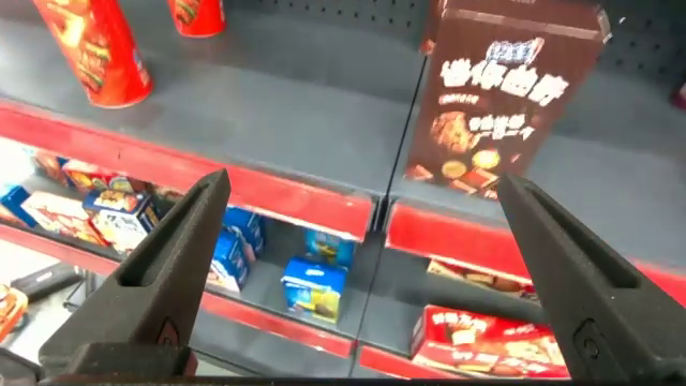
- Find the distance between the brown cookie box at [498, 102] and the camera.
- It's roughly 231 mm from the lens.
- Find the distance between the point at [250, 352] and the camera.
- It's roughly 896 mm from the lens.
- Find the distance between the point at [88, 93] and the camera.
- It's roughly 364 mm from the lens.
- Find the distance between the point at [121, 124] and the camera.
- It's roughly 354 mm from the lens.
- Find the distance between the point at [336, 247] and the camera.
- It's roughly 650 mm from the lens.
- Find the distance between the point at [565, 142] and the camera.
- It's roughly 354 mm from the lens.
